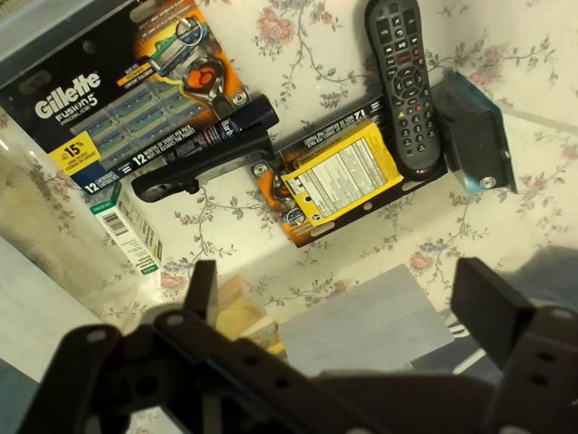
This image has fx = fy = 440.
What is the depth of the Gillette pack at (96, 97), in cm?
42.1
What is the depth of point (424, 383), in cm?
9.3
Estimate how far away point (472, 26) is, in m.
0.437
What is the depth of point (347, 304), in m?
0.466
